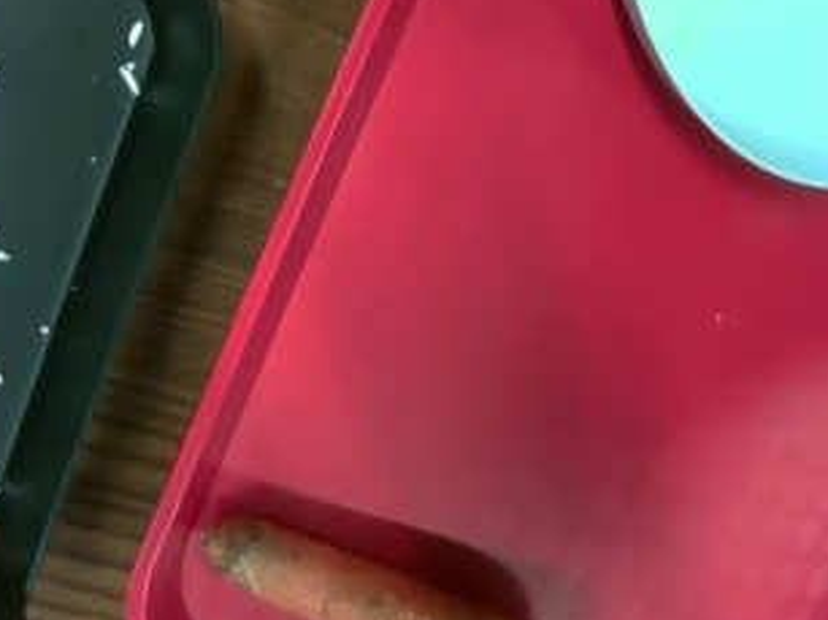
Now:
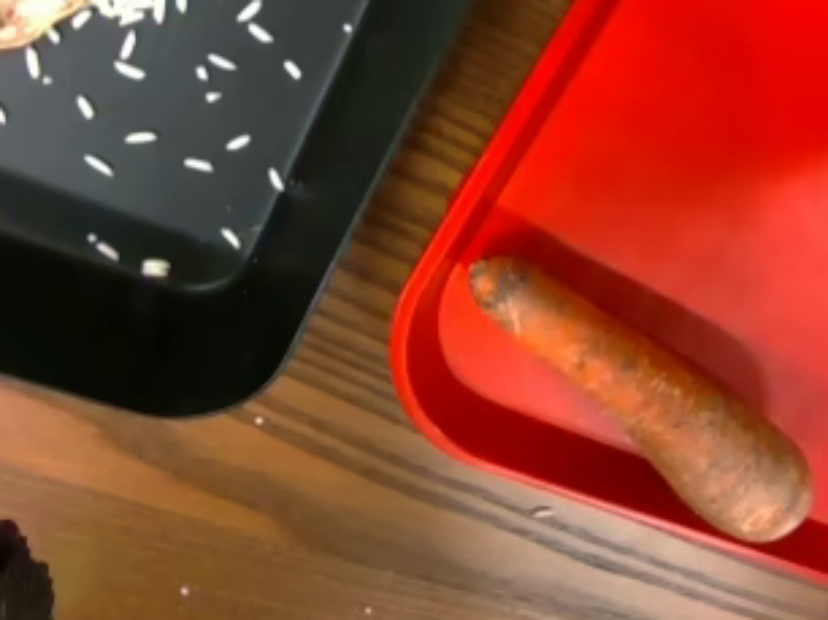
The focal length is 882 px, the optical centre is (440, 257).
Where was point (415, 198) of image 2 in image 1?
[135, 472]
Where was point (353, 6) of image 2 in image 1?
[47, 310]
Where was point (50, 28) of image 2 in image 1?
out of view
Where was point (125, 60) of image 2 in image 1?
out of view
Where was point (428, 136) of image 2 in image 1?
[143, 415]
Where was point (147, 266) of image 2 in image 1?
out of view
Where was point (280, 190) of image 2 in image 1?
out of view
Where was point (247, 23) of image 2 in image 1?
out of view
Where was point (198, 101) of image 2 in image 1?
out of view
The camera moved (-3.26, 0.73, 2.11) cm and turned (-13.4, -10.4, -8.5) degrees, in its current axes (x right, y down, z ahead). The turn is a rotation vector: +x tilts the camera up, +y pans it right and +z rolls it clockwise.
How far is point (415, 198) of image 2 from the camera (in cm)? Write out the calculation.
In image 1: (135, 472)
Lens distortion: small
Corrected for the turn = (135, 472) rotated by (13.4, 10.4, 8.5) degrees = (299, 225)
Shift in x = 299 − 415 = -116 px
Pixels from centre = 299 − 440 = -141 px
Depth = (focal length × move right − pixels from centre × move ahead) ÷ shift = (882 × (-3.26) − (-141) × 2.11) ÷ (-116) = (-2875.32 − (-297.51)) ÷ (-116) = -2577.81 ÷ (-116) = 22.2 cm
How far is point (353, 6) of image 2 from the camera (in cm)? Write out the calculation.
In image 1: (47, 310)
Lens distortion: small
Corrected for the turn = (47, 310) rotated by (13.4, 10.4, 8.5) degrees = (232, 60)
Shift in x = 232 − 353 = -121 px
Pixels from centre = 232 − 440 = -208 px
Depth = (focal length × move right − pixels from centre × move ahead) ÷ shift = (882 × (-3.26) − (-208) × 2.11) ÷ (-121) = (-2875.32 − (-438.88)) ÷ (-121) = -2436.44 ÷ (-121) = 20.1 cm
